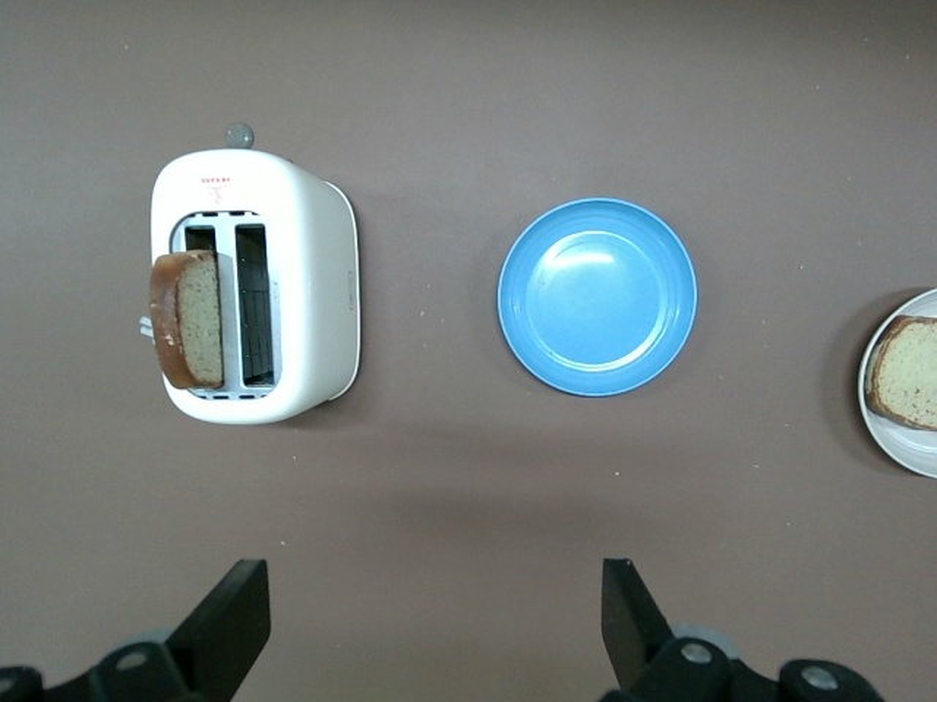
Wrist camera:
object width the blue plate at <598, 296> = 20 cm
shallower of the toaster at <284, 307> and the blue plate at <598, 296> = the toaster
